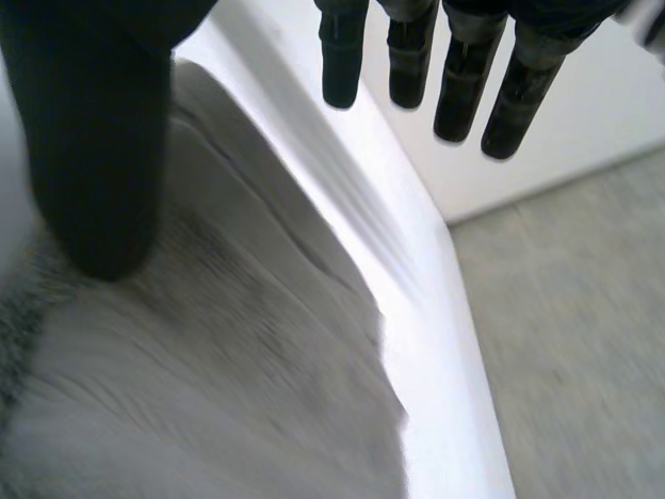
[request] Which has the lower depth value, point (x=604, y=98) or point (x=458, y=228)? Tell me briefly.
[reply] Point (x=604, y=98) is closer.
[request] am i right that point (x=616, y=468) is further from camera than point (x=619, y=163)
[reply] No
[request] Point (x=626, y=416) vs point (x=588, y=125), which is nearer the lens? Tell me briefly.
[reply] The nearer one is point (x=626, y=416).
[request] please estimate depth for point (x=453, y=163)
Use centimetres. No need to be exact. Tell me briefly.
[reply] Around 76cm.
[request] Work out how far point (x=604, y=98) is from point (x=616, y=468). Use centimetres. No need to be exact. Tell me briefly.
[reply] They're about 54cm apart.
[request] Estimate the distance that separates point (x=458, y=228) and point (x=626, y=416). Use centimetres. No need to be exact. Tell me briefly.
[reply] Roughly 43cm.
